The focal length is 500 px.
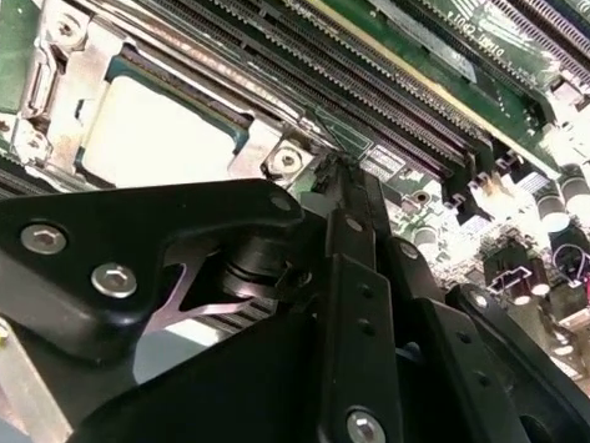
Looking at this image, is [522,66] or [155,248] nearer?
[155,248]

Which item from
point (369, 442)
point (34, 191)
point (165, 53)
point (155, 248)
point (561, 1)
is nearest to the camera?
point (369, 442)

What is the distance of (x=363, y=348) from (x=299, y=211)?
4.4cm

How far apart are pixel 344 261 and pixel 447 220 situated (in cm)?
8.0

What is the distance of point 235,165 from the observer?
155mm

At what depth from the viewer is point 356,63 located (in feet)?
0.42

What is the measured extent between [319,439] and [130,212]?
0.05m

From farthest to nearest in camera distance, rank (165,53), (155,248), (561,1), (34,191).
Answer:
(34,191)
(165,53)
(561,1)
(155,248)

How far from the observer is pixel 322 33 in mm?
126

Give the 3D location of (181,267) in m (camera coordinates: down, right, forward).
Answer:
(0.009, -0.023, 0.100)

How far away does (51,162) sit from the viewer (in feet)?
0.55

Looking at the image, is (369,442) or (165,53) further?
(165,53)

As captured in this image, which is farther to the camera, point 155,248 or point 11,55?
point 11,55

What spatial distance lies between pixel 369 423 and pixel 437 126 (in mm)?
93

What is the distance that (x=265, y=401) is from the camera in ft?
0.23

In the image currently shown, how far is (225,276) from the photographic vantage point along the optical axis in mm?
113

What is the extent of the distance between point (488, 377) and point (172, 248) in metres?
0.06

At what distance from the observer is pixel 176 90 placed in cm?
14.3

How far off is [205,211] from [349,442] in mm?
54

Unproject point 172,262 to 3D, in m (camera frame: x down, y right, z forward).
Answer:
(0.008, -0.023, 0.095)

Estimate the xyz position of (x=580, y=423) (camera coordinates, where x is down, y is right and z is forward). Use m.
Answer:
(0.037, 0.053, 0.088)

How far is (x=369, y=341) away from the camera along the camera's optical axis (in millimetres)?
81

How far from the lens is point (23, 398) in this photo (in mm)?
74
